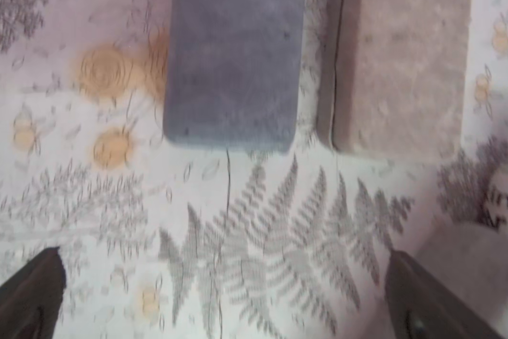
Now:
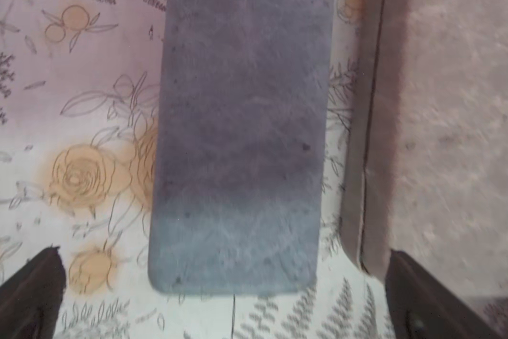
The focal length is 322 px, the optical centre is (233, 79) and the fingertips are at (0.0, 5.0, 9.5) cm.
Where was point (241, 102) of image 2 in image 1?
out of view
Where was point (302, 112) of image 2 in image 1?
[284, 8]
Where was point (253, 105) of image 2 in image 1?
[246, 0]
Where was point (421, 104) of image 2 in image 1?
[377, 7]
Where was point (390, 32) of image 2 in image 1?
out of view
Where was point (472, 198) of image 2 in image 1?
[418, 83]
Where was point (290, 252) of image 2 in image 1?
[274, 117]
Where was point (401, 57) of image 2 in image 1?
out of view
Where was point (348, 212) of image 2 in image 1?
[323, 108]
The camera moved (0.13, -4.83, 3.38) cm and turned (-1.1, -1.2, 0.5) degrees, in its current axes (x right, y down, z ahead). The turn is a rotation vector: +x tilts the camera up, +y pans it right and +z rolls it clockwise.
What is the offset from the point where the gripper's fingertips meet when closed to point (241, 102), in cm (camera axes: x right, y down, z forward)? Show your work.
Same point in image 1: out of view, so can't triangulate
Estimated depth ≈ 12.2 cm
Right of the camera = (x - centre x) * depth / focal length = (241 - 233) * 12.2 / 322 = 0.3 cm
Down from the camera = (y - centre y) * depth / focal length = (102 - 79) * 12.2 / 322 = 0.9 cm
From the fingertips = (right, down, depth) - fingertips = (0.3, 0.9, 12.2) - (0.0, 5.0, 9.5) = (0.3, -4.1, 2.7) cm
Would the fingertips close on that exact spot? no
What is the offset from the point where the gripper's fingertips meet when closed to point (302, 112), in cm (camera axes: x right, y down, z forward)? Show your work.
Same point in image 1: (284, 8)
Lens distortion: small
With the camera's turn undone = (284, 8) rotated by (1.1, 1.2, -0.5) degrees = (291, 1)
Parallax in y = 1 - 112 = -111 px
Pixels from centre = 1 - 79 = -78 px
Depth = (focal length * move down - pixels from centre * move ahead) / parallax = (322 * (-4.83) - (-78) * 3.38) / (-111) = (-1555.26 - (-263.64)) / (-111) = -1291.62 / (-111) = 11.6 cm
Right of the camera = (x - centre x) * depth / focal length = (302 - 233) * 11.6 / 322 = 2.5 cm
Down from the camera = (y - centre y) * depth / focal length = (112 - 79) * 11.6 / 322 = 1.2 cm
From the fingertips = (right, down, depth) - fingertips = (2.5, 1.2, 11.6) - (0.0, 5.0, 9.5) = (2.5, -3.8, 2.1) cm
Would the fingertips close on that exact spot? no
